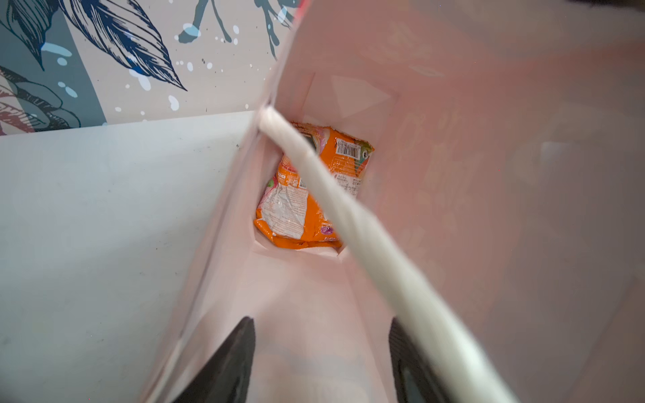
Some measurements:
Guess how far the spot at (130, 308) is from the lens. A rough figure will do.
22 cm or so.

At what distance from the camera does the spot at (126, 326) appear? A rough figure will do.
Estimated at 21 cm.

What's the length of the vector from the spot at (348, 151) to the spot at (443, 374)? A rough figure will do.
About 22 cm, straight-line.

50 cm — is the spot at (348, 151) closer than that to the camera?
yes

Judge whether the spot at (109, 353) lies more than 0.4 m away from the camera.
no

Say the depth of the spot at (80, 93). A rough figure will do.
It's roughly 37 cm from the lens.

